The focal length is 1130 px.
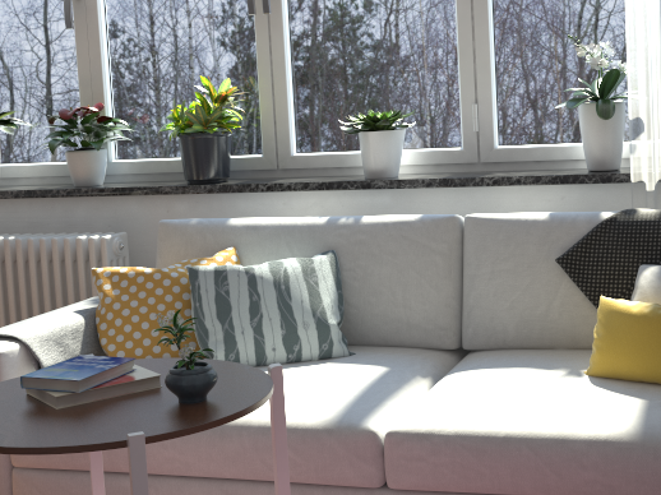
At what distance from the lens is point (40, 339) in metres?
3.20

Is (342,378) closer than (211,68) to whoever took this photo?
Yes

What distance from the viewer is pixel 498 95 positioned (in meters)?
3.87

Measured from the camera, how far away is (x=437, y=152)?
12.9 feet

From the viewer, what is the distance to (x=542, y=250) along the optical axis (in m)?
3.26

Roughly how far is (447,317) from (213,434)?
86 centimetres

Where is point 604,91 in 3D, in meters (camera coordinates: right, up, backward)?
(0.88, 0.50, -3.57)

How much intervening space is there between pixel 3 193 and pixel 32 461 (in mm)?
1536

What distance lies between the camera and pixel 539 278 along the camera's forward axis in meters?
3.25

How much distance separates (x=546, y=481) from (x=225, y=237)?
1484 mm

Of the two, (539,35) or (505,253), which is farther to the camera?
(539,35)

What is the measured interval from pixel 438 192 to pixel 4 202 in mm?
1702

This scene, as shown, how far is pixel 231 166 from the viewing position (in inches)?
167

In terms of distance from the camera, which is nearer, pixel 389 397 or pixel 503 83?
pixel 389 397

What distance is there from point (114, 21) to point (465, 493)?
2.52 m

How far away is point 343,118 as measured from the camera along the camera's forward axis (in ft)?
13.4

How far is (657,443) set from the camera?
97.1 inches

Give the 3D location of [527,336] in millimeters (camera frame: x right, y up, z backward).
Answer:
(573, -257, -3266)

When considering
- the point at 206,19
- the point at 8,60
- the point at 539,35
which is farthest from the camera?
the point at 8,60

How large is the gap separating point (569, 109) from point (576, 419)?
1497mm

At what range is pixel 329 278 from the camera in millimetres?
3394

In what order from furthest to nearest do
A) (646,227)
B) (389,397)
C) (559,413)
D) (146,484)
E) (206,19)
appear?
(206,19) > (646,227) > (389,397) > (559,413) > (146,484)

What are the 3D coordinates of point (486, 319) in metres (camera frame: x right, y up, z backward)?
(0.46, -0.21, -3.31)
